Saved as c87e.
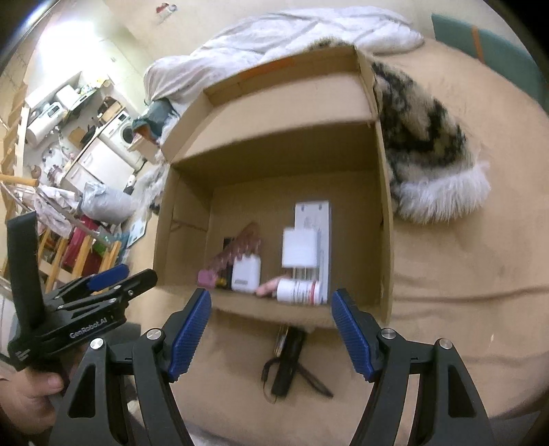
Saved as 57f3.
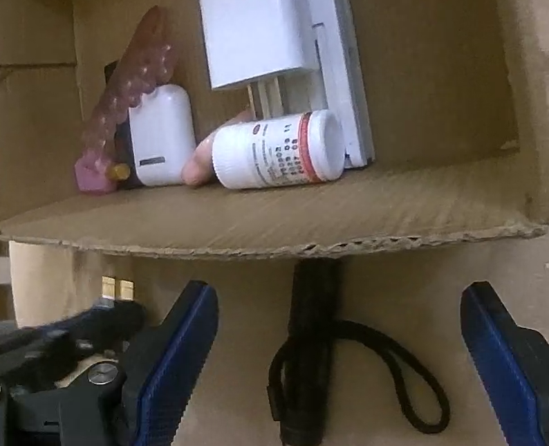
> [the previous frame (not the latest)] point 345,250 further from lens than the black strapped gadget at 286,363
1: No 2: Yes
2
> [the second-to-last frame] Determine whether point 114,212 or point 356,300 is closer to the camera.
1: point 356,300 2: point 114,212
1
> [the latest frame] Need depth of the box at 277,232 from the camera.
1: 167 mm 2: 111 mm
2
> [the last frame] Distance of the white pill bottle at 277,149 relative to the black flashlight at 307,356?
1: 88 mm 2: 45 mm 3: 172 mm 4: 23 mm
1
